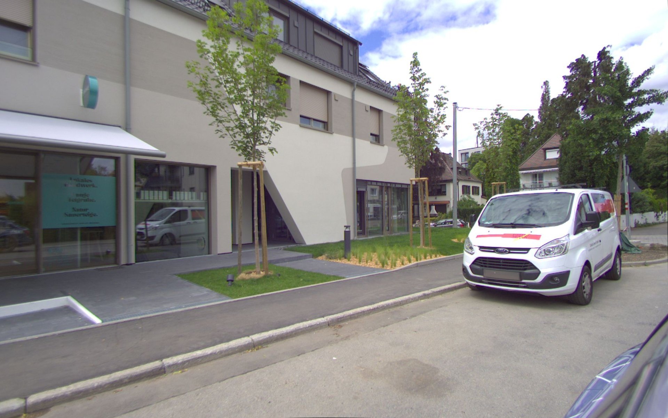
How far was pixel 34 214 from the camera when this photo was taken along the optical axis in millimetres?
7819

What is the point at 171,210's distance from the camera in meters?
16.8

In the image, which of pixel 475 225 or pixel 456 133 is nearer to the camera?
pixel 475 225

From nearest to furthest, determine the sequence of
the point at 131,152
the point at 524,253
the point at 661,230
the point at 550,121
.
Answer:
the point at 524,253 → the point at 131,152 → the point at 661,230 → the point at 550,121

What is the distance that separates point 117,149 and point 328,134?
933 centimetres

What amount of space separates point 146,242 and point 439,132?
12.8m

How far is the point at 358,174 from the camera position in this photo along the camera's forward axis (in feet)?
52.3

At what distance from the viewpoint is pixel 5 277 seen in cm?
719

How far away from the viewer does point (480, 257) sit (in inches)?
242

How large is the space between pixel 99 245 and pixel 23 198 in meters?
2.36

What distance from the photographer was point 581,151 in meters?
24.9

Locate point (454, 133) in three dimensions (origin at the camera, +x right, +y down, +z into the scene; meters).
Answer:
(8.59, -4.72, 23.70)

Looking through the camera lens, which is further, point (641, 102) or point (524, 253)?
point (641, 102)

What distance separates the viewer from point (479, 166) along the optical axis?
77162mm

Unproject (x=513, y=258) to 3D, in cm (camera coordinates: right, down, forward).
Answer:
(311, 87, 585)

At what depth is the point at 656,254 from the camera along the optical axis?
10.1 meters

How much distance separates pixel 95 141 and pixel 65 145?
0.75 meters

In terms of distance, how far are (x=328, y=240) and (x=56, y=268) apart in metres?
8.22

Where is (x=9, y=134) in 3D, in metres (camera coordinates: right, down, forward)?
(-4.67, -0.99, 5.05)

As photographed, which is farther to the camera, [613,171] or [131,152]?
[613,171]

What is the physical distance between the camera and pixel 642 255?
10153 millimetres

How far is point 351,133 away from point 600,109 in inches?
354

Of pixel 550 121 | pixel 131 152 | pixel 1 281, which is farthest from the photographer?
pixel 550 121
